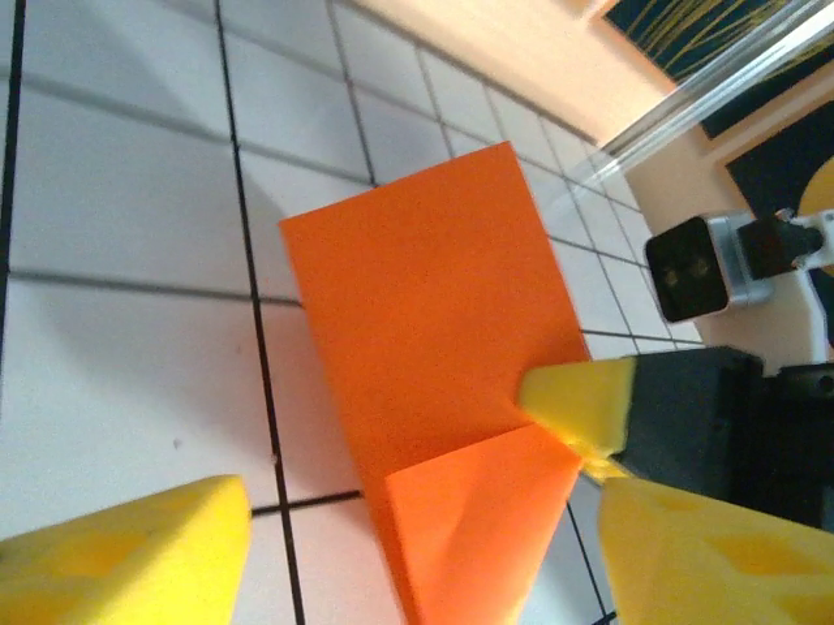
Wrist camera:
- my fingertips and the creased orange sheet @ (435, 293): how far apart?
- 4.1 in.
